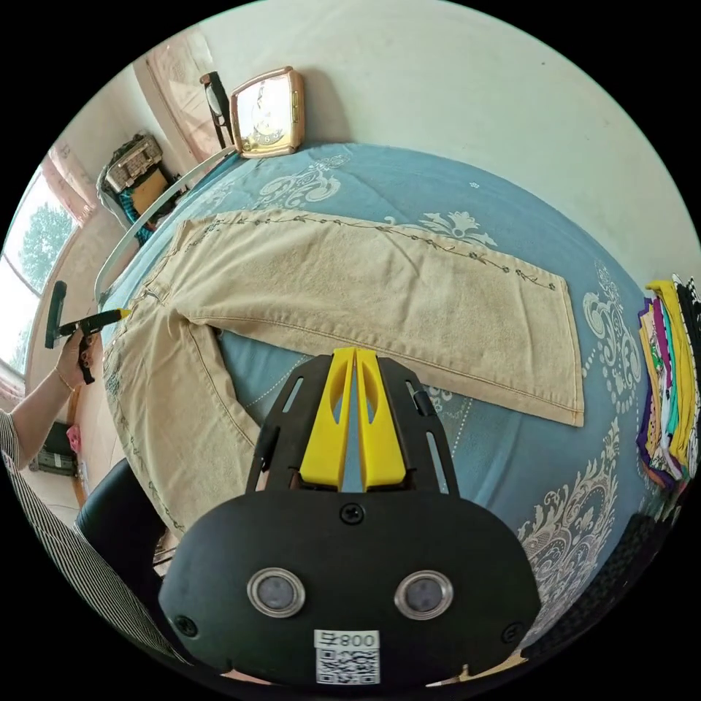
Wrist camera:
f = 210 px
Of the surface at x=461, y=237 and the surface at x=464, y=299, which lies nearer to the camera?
The closer one is the surface at x=464, y=299.
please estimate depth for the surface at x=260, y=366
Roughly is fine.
The camera is 0.24 metres from the surface at x=260, y=366.
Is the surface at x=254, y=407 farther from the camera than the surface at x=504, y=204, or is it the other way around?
It would be the surface at x=504, y=204.
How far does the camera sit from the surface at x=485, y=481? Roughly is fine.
0.16 metres or so.
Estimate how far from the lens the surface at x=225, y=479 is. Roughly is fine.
I'd say 0.19 metres.
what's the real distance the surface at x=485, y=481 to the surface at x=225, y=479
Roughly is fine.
Looks like 0.29 metres.
